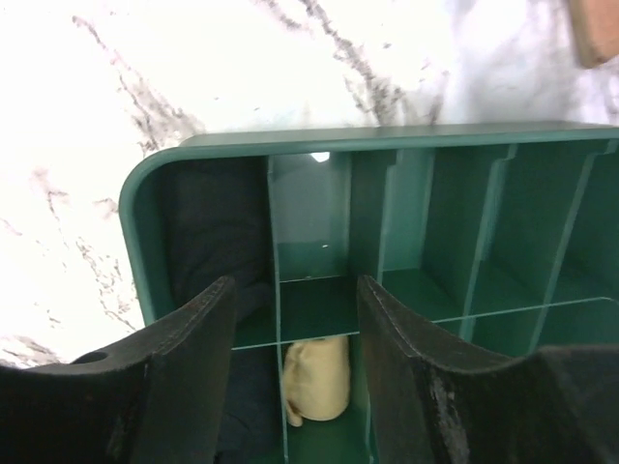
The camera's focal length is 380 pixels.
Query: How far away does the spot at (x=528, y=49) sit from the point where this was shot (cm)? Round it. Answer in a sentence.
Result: The distance between the lens and the spot at (x=528, y=49) is 25cm.
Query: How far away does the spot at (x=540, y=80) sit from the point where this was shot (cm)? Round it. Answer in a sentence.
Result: The spot at (x=540, y=80) has a depth from the camera of 26cm.
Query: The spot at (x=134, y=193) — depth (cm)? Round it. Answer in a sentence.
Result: The estimated depth of the spot at (x=134, y=193) from the camera is 15cm.
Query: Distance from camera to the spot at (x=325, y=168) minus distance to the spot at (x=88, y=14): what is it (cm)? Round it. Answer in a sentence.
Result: Relative to the camera, the spot at (x=325, y=168) is deeper than the spot at (x=88, y=14) by 6cm.
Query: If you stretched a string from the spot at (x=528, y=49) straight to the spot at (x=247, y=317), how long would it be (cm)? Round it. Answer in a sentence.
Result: A straight line from the spot at (x=528, y=49) to the spot at (x=247, y=317) would be 25cm long.
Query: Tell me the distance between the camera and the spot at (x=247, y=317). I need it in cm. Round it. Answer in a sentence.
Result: The camera depth at the spot at (x=247, y=317) is 23cm.
